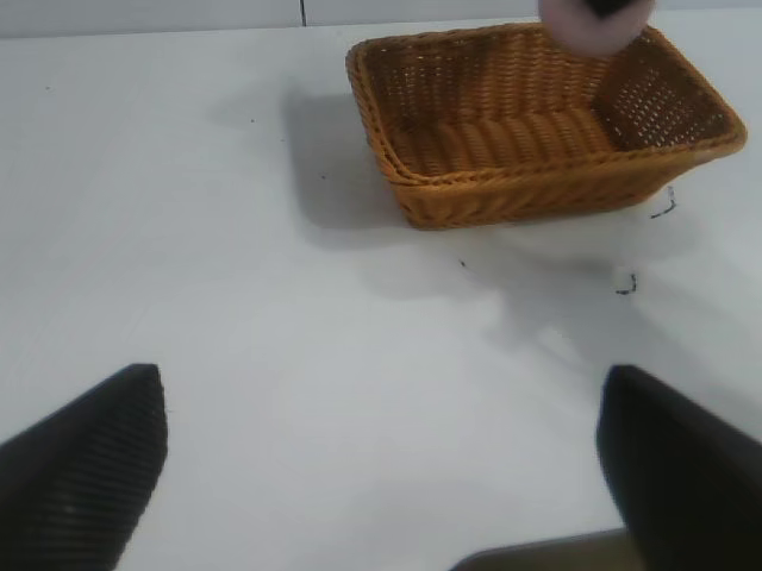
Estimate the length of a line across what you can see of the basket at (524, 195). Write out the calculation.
Physical size ~ 15.9 cm
Edges: (533, 23), (567, 215)
Size in the image = sqrt((567 - 533)**2 + (215 - 23)**2) = 195 px
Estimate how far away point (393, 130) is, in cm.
51.8
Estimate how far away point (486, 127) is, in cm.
52.7
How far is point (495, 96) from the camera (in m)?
0.525
